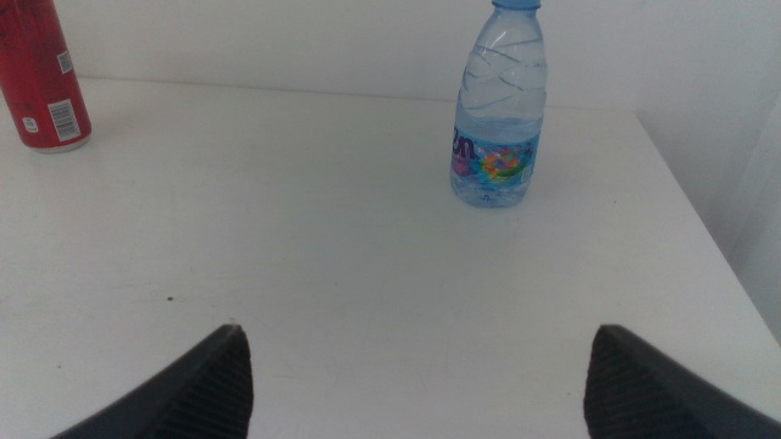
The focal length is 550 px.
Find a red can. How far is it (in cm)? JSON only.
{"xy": [39, 83], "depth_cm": 46.0}
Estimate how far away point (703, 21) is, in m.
0.55
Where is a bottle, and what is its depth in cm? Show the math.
Position in the image: (500, 104)
Edge pixels: (459, 96), (542, 108)
Apparent span = sqrt((542 - 459)**2 + (108 - 96)**2) = 84 px
True span ~ 6.1 cm
Depth = focal length * true span / apparent span = 550 * 6.1 / 84 = 39.9 cm
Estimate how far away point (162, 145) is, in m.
0.50
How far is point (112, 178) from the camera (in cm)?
45.7
